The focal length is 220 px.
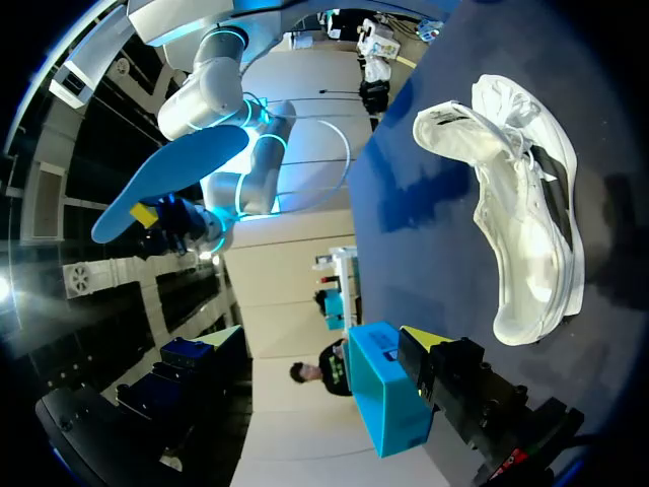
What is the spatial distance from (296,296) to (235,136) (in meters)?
2.39

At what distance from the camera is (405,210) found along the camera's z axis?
0.51 metres

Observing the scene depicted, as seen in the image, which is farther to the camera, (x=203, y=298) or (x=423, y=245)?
(x=203, y=298)

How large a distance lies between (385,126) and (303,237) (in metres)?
1.83

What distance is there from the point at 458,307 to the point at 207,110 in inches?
23.45

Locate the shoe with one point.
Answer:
[517, 203]

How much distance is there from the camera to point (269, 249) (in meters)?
2.28

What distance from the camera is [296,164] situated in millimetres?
2074

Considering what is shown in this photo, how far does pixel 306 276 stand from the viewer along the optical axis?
7.952 ft

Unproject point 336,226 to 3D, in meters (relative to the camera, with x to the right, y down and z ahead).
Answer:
(0.145, -0.236, 2.303)

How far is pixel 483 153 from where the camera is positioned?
13.8cm

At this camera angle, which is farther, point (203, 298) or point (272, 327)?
point (203, 298)

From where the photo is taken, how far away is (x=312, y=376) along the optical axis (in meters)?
1.61

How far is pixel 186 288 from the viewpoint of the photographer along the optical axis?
4410mm

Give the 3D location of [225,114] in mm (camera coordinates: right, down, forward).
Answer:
(-187, -260, 324)

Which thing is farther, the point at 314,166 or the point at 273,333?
the point at 273,333

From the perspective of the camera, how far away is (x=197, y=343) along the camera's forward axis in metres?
0.07

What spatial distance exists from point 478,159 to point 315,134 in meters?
2.21
